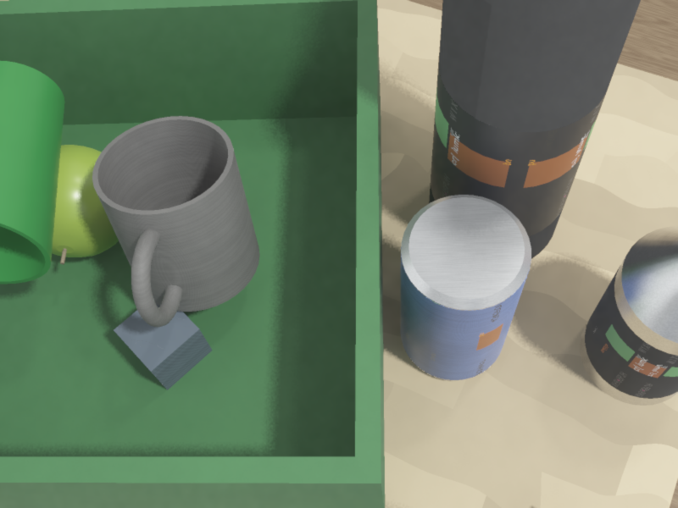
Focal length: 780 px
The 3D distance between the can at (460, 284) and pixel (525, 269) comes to 34 millimeters.
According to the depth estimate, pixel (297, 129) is 582 millimeters from the camera.
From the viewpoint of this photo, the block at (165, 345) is 471 millimeters away.
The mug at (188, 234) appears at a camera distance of 425 millimeters.
